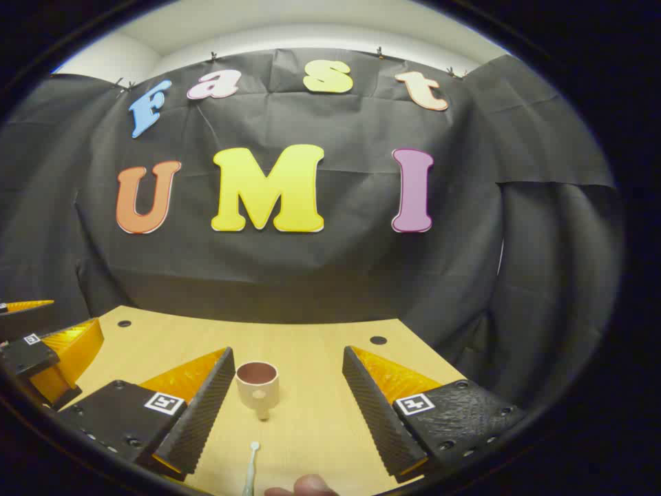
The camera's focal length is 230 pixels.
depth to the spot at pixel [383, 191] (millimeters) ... 662
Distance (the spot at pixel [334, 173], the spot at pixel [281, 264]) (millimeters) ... 359
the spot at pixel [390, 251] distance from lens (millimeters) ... 695
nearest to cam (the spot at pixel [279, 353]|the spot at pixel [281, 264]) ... spot at pixel [279, 353]
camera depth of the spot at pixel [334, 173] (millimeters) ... 649
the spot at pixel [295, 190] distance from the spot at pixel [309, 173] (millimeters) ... 74
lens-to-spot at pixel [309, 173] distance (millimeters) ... 640
